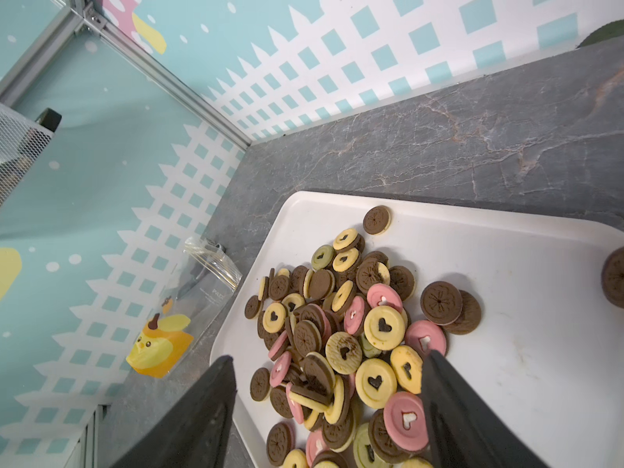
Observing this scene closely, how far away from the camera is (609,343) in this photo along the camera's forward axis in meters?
0.135

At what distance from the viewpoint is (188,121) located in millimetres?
721

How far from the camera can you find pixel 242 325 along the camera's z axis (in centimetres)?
39.0

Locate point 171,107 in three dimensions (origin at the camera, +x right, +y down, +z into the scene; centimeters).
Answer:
(-36.5, -30.7, 69.3)

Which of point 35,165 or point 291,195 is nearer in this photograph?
point 291,195

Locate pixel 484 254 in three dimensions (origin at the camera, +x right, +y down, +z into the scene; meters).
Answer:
(0.134, 0.015, 0.198)

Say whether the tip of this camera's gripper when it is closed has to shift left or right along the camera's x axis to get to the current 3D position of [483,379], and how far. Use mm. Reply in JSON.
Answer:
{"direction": "right", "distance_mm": 107}

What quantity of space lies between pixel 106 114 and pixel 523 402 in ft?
2.733

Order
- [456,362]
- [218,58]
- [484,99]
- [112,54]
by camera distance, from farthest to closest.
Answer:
[112,54]
[218,58]
[484,99]
[456,362]

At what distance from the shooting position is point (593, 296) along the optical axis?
146 mm

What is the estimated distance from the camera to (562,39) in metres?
0.255

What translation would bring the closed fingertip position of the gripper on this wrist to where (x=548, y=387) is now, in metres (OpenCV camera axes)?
(0.130, 0.034, 0.049)

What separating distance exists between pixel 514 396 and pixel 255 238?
1.360ft

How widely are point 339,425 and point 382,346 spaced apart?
6.9 cm

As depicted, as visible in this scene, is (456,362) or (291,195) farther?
(291,195)

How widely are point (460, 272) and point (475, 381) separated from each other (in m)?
0.072

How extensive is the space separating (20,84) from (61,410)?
649 mm

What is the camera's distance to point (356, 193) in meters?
0.340

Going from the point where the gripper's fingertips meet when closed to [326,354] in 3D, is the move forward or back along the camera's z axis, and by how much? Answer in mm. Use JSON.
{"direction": "forward", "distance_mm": 122}

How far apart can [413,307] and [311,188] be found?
25.3 cm

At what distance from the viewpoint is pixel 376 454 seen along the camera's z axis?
0.183 meters

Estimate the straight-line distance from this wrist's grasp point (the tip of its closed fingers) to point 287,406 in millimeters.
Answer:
197

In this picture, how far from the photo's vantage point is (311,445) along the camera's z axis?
0.230 m

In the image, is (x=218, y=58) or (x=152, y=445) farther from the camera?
(x=218, y=58)

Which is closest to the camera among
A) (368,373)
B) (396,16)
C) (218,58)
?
(368,373)

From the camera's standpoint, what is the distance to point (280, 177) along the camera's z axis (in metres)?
0.521

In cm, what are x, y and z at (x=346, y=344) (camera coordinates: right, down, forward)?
(2.9, 8.7, 22.3)
